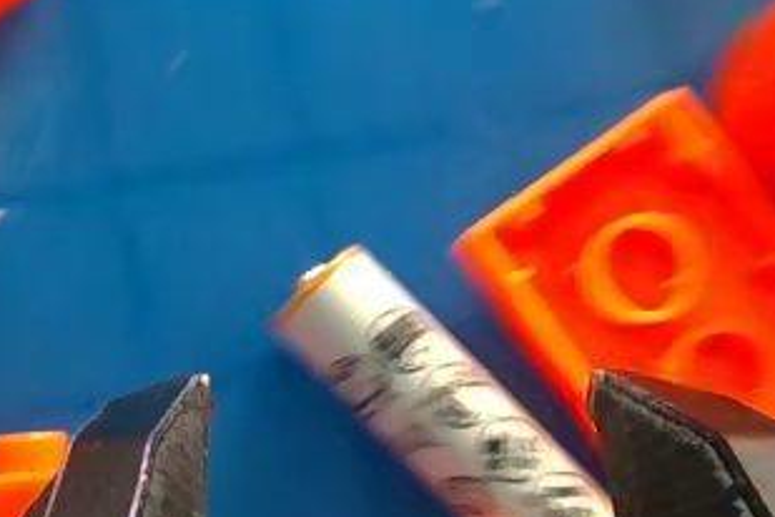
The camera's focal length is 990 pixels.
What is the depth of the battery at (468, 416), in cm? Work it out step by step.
Physical span ≈ 1.5 cm
Endpoints: (414, 471), (501, 384)
Span in pixels = √((501 − 414)² + (471 − 384)²) = 123 px
Depth = focal length × physical span / span in pixels = 990 × 1.5 / 123 = 12.1 cm
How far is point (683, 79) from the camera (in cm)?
13.5
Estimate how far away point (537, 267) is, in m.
0.123
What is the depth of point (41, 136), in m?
0.137
